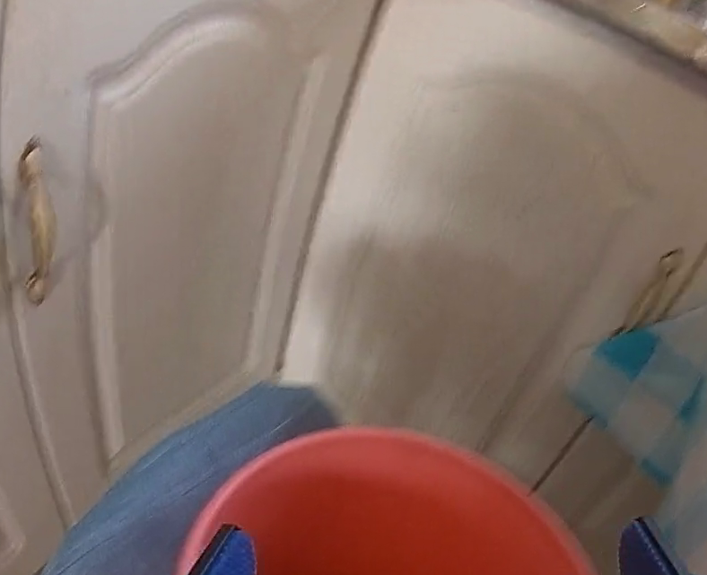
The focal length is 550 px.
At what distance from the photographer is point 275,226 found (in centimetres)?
65.0

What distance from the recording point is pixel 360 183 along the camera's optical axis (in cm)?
65.6

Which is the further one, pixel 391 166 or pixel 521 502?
pixel 391 166

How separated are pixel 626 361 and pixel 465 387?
22.1 cm

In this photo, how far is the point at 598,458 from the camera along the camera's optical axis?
596 mm

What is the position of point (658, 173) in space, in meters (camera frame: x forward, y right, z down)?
(0.462, 0.283, -0.120)

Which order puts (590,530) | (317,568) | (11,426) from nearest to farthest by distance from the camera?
(317,568) → (11,426) → (590,530)

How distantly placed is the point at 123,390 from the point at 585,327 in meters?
0.500

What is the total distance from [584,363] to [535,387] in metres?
0.074

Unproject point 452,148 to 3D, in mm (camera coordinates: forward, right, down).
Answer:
(575, 102, -152)

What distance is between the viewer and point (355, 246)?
69.2 cm

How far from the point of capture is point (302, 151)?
0.611 meters

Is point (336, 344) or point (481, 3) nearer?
point (481, 3)

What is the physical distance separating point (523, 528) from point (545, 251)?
0.351m

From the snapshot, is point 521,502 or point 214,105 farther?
point 214,105

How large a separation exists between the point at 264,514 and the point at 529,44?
1.563 feet

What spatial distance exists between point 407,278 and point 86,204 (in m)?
0.390

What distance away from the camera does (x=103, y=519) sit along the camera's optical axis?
24.3 cm

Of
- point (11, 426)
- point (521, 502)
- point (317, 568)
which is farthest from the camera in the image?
point (11, 426)

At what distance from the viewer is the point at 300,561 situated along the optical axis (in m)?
0.312

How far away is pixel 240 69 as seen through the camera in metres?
0.461

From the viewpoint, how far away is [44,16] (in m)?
0.279

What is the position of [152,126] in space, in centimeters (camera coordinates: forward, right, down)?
(41.4, -16.4, -13.3)
